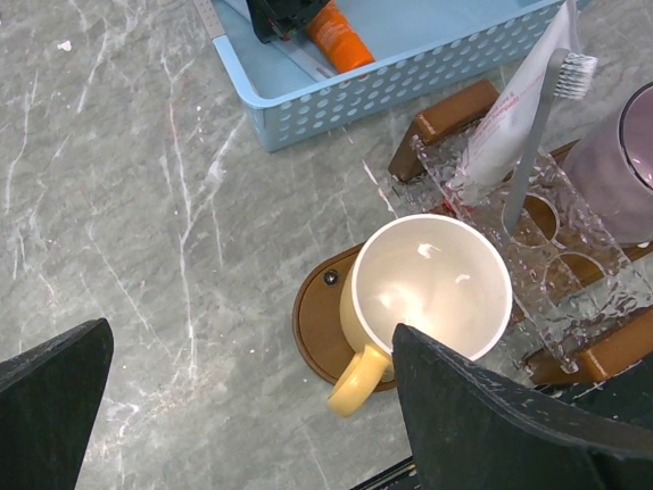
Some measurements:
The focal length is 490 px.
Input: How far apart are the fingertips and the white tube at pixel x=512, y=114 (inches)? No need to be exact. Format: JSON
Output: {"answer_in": 8}
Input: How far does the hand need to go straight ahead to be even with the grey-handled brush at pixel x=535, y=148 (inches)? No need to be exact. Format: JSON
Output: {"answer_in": 5}
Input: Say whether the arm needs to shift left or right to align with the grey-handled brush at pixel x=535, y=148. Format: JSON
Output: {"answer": "right"}
